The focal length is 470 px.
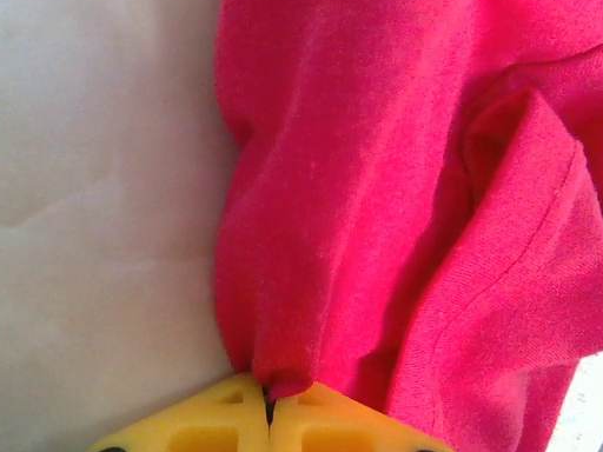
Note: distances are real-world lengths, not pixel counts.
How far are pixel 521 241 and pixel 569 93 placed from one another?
0.120 ft

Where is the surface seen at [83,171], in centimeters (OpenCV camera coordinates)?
(-3.0, -0.7, 6.1)

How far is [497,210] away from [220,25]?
0.062 m

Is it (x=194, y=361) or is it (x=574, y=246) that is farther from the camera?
(x=574, y=246)

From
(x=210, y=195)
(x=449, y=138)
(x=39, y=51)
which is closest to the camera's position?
(x=39, y=51)

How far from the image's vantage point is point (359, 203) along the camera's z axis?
7.2cm

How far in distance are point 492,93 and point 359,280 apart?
5.0 cm

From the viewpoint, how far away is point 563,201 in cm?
9.7

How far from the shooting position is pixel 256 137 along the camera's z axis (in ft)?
0.239

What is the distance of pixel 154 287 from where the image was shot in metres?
0.072

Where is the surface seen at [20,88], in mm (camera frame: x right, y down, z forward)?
(-34, -17, 53)

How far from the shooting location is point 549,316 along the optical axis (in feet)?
0.346

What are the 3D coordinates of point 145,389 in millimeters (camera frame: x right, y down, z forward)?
(-26, 27, 75)

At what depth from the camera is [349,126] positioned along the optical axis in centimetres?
6.7

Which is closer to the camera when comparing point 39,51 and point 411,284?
point 39,51

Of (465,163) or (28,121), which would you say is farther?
(465,163)

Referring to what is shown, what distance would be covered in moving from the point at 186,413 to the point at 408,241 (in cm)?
5.3

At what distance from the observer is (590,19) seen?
9.9 cm

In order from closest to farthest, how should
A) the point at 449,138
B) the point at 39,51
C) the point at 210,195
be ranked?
the point at 39,51, the point at 210,195, the point at 449,138

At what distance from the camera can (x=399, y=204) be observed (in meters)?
0.089

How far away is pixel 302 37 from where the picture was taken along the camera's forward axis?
0.066 meters

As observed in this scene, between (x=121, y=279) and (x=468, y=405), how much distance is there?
87mm

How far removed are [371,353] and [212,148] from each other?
0.054m
